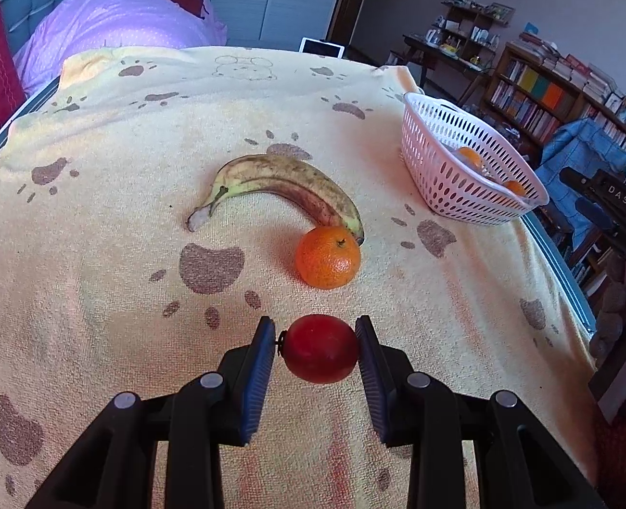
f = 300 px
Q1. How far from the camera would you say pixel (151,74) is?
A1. Approx. 32.7 cm

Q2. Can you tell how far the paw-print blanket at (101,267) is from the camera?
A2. Approx. 15.5 cm

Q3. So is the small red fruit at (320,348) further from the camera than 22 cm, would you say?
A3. Nope

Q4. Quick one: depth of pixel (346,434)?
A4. Approx. 13.2 cm

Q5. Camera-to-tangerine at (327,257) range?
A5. Approx. 16.9 cm

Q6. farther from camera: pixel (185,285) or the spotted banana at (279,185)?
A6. The spotted banana at (279,185)

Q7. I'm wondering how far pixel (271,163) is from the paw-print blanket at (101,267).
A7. Approx. 14.4 cm

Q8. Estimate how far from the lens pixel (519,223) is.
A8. Approx. 30.9 cm

